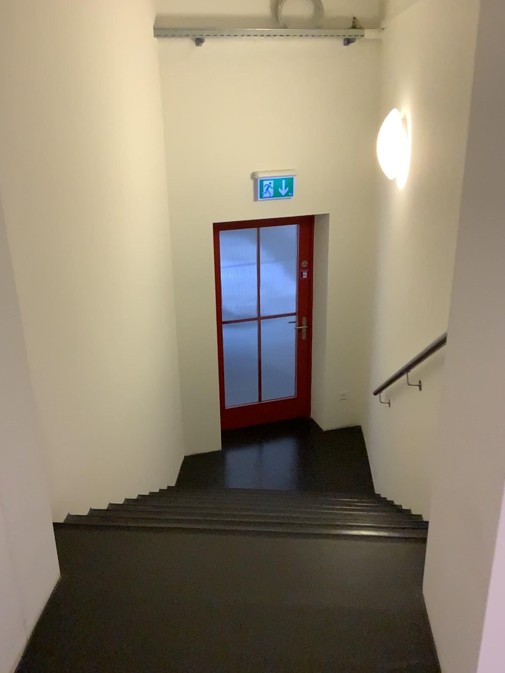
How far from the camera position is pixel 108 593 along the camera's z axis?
2.10 m

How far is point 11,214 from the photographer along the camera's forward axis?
2140 millimetres

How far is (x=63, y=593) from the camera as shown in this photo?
210cm

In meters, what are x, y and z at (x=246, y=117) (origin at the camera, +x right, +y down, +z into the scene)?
(-0.05, -1.69, 4.80)

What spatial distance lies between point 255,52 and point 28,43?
9.10 ft

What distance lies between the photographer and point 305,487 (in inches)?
183

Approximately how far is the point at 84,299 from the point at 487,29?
211 cm

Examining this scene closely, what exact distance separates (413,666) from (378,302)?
3207 millimetres

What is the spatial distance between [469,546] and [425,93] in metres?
2.40

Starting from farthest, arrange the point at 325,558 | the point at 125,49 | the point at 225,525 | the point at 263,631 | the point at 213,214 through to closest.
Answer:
the point at 213,214 > the point at 125,49 > the point at 225,525 > the point at 325,558 > the point at 263,631

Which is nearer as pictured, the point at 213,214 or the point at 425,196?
the point at 425,196

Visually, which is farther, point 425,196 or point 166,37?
point 166,37

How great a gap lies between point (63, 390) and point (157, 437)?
5.71 ft

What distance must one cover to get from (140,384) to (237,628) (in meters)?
2.12

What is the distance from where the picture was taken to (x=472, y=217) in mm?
1428

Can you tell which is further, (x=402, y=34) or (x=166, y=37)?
(x=166, y=37)

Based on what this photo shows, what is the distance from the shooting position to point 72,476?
9.13 feet

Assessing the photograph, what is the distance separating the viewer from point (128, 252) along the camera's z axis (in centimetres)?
363

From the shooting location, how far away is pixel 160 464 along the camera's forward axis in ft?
14.9

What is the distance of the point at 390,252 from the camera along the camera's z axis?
4310mm

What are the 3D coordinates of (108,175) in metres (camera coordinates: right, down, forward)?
(-0.75, -0.84, 3.23)

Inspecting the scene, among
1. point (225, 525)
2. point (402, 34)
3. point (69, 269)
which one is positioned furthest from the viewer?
point (402, 34)

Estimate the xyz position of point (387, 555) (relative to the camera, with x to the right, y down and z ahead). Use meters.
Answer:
(0.48, 0.78, 2.27)
